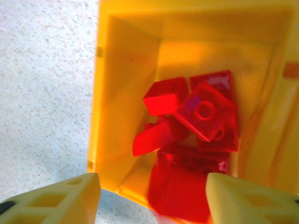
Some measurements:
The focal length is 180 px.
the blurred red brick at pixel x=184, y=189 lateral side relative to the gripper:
right
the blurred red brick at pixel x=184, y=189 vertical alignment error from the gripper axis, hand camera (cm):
down by 3.0
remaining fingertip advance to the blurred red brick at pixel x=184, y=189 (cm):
2.1
